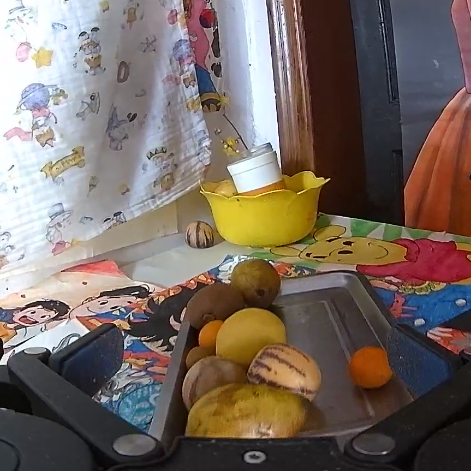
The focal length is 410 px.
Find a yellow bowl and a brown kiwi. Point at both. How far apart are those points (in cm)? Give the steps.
Yellow bowl: at (276, 218), depth: about 62.0 cm
Brown kiwi: at (215, 302), depth: about 39.1 cm
Offset across the image: about 11.2 cm
Depth offset = 62.0 - 39.1 = 22.9 cm
Distance = sqrt(offset across the image^2 + depth offset^2) = sqrt(11.2^2 + 22.9^2) = 25.5 cm
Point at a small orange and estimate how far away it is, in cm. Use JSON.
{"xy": [370, 368], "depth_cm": 27.8}
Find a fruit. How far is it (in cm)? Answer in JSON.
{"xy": [282, 366], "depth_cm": 25.9}
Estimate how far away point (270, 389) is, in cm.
23.5
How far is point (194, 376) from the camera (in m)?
0.273
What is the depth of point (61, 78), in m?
0.467
